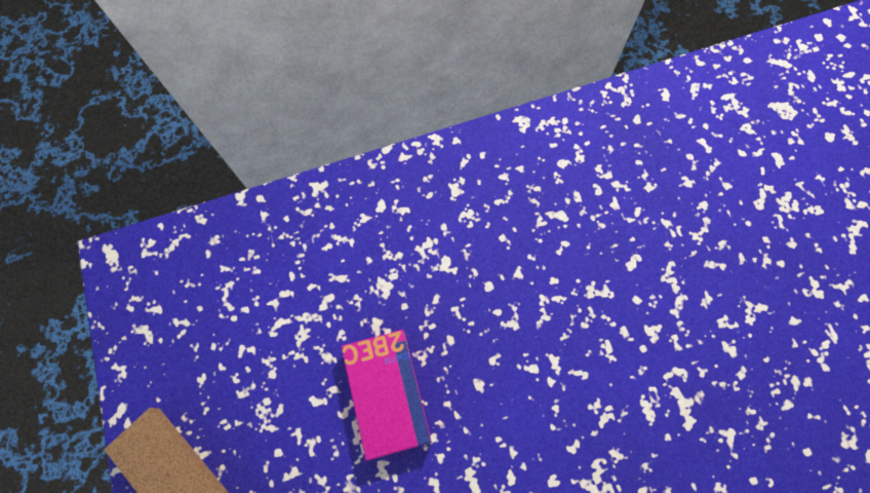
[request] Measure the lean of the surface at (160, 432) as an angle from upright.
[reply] 89°
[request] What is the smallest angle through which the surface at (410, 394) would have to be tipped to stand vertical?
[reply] 90°
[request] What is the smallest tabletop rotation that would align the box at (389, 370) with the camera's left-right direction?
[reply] 75°
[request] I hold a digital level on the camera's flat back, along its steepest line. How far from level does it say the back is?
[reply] 19°
